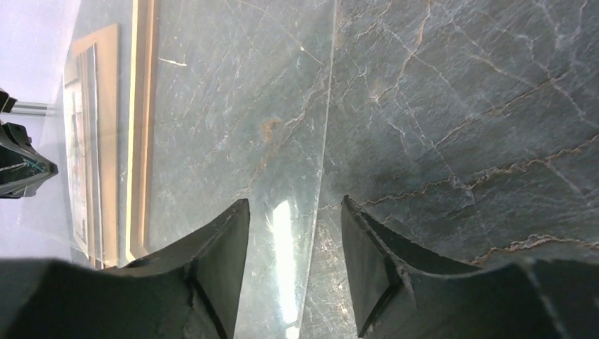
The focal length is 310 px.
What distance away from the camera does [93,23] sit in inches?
19.59

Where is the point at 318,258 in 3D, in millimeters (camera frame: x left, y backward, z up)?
(-12, -179, -51)

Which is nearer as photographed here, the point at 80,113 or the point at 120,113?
the point at 120,113

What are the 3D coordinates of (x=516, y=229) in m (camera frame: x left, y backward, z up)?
(-0.080, -0.111, -0.022)

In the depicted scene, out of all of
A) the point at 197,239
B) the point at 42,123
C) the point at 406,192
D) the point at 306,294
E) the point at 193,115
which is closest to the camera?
the point at 197,239

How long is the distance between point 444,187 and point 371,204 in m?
0.04

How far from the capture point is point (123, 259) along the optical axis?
0.45m

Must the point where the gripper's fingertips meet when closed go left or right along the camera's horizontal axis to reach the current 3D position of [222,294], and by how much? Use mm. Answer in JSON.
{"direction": "left", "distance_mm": 21}

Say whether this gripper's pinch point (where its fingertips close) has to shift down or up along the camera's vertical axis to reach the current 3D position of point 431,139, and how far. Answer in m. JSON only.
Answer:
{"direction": "up", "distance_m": 0.030}

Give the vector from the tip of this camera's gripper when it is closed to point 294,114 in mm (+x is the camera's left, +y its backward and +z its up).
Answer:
(1, -38, 51)

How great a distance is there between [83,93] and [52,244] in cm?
49.0

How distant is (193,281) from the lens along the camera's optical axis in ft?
0.22

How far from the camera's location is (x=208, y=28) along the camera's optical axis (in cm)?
25.2

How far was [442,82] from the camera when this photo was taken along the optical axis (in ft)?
0.41

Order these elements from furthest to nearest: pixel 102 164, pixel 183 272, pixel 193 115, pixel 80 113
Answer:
pixel 80 113 → pixel 102 164 → pixel 193 115 → pixel 183 272

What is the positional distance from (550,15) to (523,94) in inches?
1.01

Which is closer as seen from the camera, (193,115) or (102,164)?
(193,115)

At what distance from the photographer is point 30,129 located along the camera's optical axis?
33.34 inches

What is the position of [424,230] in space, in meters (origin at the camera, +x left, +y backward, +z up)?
(-0.056, -0.134, -0.026)

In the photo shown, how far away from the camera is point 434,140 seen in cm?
13.0

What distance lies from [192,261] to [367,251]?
49 millimetres

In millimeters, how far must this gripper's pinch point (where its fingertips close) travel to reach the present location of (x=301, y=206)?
37

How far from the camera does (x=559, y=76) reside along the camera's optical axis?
100mm

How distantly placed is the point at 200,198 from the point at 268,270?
10.1cm

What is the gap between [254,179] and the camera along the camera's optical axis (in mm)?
218

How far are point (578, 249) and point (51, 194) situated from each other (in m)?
1.06

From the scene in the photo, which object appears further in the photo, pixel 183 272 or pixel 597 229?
pixel 597 229
